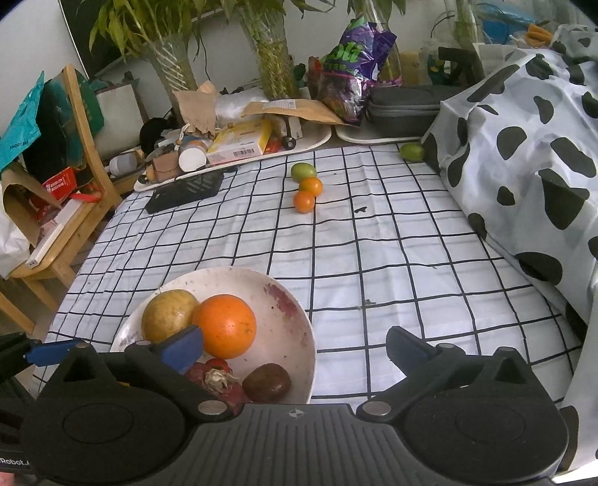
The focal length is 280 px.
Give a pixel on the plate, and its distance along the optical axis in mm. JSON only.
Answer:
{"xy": [295, 310], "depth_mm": 221}

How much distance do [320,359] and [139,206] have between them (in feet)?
1.524

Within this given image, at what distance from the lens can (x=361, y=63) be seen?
0.396 m

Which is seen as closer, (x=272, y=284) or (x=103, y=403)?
(x=103, y=403)

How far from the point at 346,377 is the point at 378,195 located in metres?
0.229

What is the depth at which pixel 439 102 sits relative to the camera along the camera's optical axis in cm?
34.1

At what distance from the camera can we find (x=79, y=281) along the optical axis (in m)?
0.376

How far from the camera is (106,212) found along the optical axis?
2.677 ft

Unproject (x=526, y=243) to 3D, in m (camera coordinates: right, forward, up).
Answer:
(0.226, 0.205, 0.017)

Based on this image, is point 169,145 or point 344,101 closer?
point 344,101

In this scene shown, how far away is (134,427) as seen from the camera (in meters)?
0.043

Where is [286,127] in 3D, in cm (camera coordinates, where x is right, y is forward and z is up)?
(-1.6, 49.0, 25.3)

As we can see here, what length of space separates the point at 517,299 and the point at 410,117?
306mm

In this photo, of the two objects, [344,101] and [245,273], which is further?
[344,101]

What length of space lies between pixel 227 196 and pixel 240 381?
29.4 cm

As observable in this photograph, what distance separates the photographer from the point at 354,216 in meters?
0.323

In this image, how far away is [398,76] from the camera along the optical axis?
0.475 m

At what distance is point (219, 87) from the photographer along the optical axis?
0.967 m
